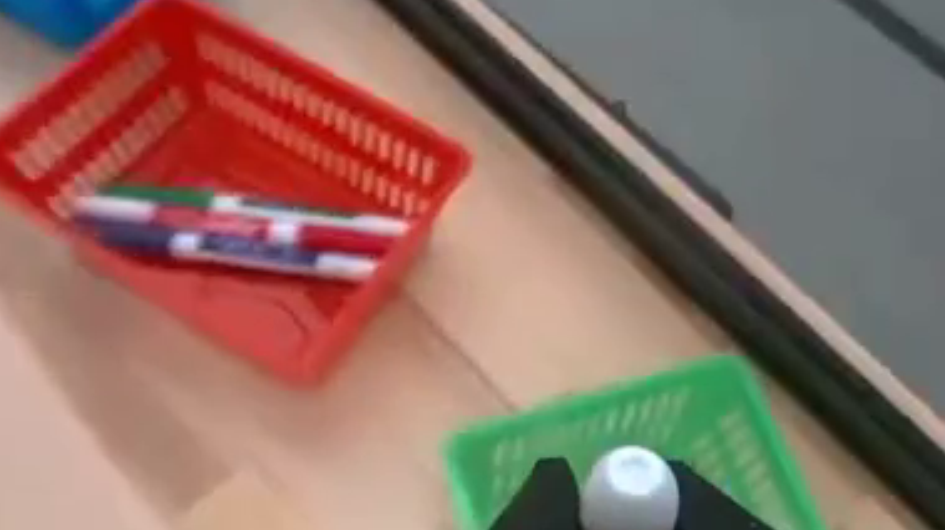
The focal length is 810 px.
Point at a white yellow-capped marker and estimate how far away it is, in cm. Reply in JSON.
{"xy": [627, 493], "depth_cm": 8.7}
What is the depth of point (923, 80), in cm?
170.8
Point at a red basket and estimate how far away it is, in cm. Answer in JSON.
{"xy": [187, 108], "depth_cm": 36.1}
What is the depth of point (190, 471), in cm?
30.4
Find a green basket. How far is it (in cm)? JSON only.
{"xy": [690, 411], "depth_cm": 30.5}
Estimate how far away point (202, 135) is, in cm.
36.4
